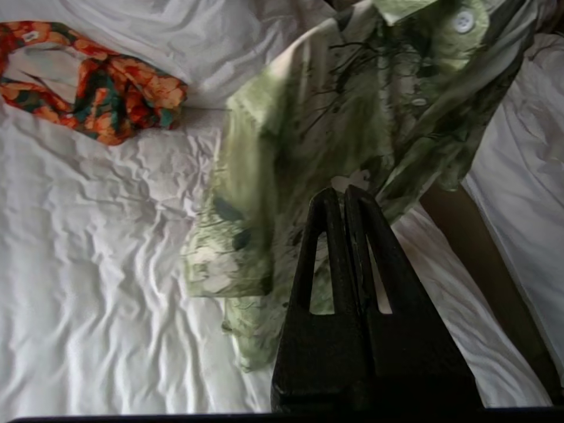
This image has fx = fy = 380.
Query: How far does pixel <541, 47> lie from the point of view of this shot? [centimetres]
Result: Somewhere near 174.7 centimetres.
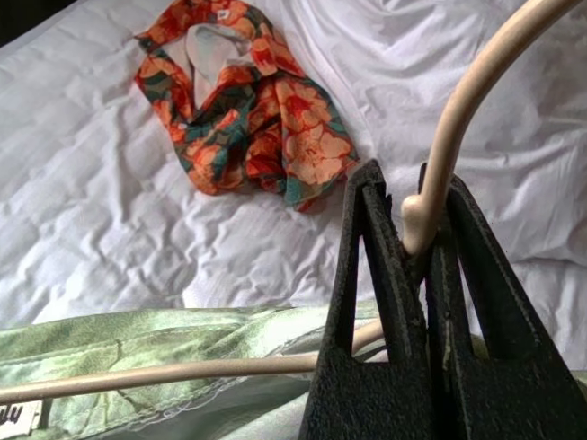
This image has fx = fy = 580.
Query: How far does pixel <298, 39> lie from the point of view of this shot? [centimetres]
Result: Somewhere near 92.5 centimetres.
